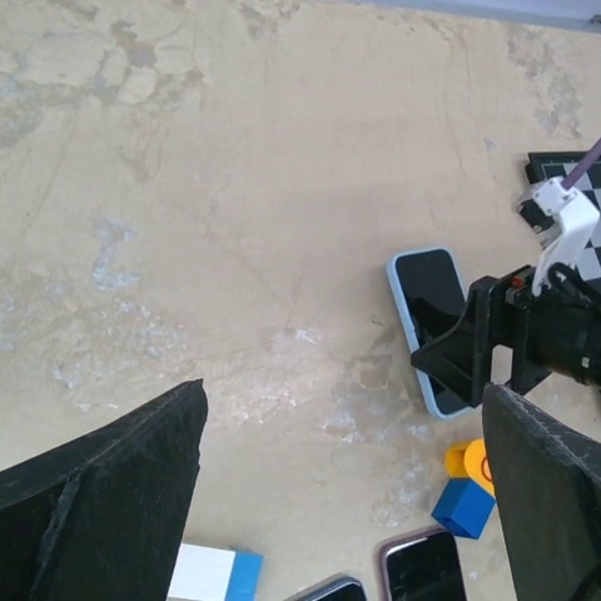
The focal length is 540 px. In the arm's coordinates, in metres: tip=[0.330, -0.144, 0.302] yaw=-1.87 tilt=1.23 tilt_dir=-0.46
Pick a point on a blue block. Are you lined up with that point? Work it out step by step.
Blue block: pixel (462, 512)
Going straight down, the gripper lands at: (197, 460)
Offset right in the picture ≈ 0.212 m
Offset up in the picture ≈ -0.037 m
Picture right, in the arm's axes = (cos(yaw), sin(yaw)) = (cos(-1.87), sin(-1.87)) = (-0.295, -0.956)
Picture up, in the arm's axes = (-sin(yaw), cos(yaw)) = (0.956, -0.295)
Move = offset right × picture right + offset up × picture up = 0.212 × (-0.295, -0.956) + (-0.037) × (0.956, -0.295) = (-0.098, -0.192) m
Target = tip + move = (0.330, -0.144) + (-0.098, -0.192) = (0.232, -0.336) m
Length of the move = √((-0.098)² + (-0.192)²) = 0.216 m
Lined up (within 0.02 m)? 0.216 ≥ 0.02, so no
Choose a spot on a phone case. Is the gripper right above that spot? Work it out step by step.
Phone case: pixel (392, 266)
Going straight down, the gripper lands at: (197, 460)
Offset right in the picture ≈ 0.146 m
Offset up in the picture ≈ 0.170 m
Picture right, in the arm's axes = (cos(yaw), sin(yaw)) = (cos(-1.87), sin(-1.87)) = (-0.295, -0.956)
Picture up, in the arm's axes = (-sin(yaw), cos(yaw)) = (0.956, -0.295)
Move = offset right × picture right + offset up × picture up = 0.146 × (-0.295, -0.956) + 0.170 × (0.956, -0.295) = (0.119, -0.190) m
Target = tip + move = (0.330, -0.144) + (0.119, -0.190) = (0.449, -0.334) m
Length of the move = √(0.119² + (-0.190)²) = 0.224 m
Lined up (within 0.02 m)? 0.224 ≥ 0.02, so no
